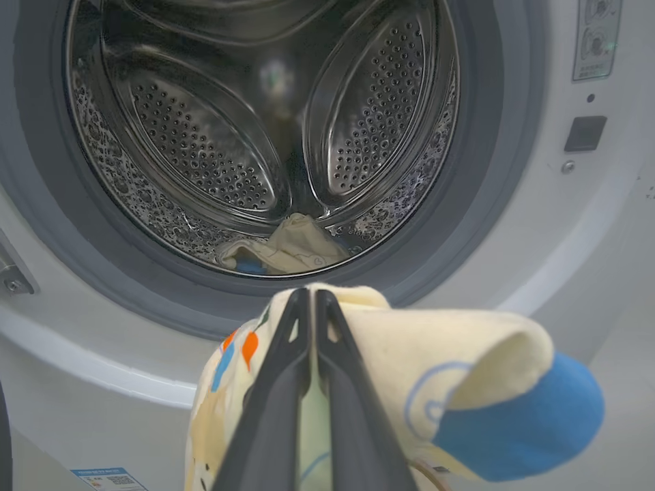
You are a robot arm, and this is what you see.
When pixel (48,260) and pixel (356,218) are compared by camera distance, the farther is pixel (356,218).
When pixel (530,280) and pixel (342,184) are compared by camera distance, the farther is pixel (342,184).
When pixel (556,239) and pixel (592,331) are compared by camera distance, the farther is pixel (592,331).
